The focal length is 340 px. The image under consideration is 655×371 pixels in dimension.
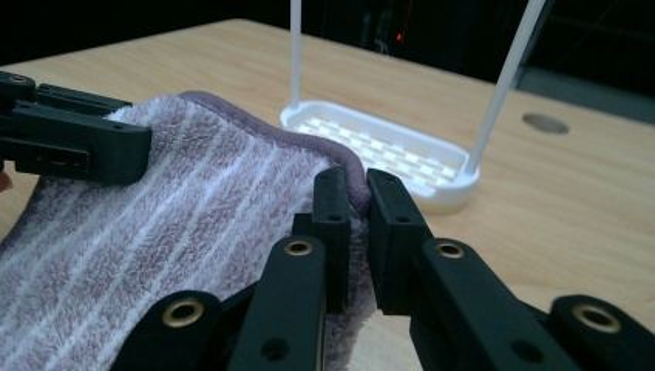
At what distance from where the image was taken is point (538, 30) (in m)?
1.33

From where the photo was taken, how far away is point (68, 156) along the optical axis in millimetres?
114

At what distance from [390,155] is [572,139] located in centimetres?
22.6

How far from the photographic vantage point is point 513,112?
15.75 inches

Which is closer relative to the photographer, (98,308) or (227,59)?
(98,308)

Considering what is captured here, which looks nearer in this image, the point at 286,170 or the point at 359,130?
the point at 286,170

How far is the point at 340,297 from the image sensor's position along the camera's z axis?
75mm

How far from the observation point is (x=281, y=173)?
11.2 cm

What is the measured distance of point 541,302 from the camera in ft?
0.62

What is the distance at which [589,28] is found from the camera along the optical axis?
4.787 feet

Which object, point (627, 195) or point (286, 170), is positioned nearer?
point (286, 170)

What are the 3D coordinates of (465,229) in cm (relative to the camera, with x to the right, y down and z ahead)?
(9.6, 3.1, 23.1)

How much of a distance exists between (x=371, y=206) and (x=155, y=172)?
0.286ft

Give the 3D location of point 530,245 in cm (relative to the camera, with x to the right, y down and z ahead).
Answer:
(13.7, 4.0, 22.4)

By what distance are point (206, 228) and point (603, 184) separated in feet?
1.11

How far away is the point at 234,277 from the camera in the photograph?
0.10m

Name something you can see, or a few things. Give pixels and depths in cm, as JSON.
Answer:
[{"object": "striped cloth", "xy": [155, 231], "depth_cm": 11.5}]
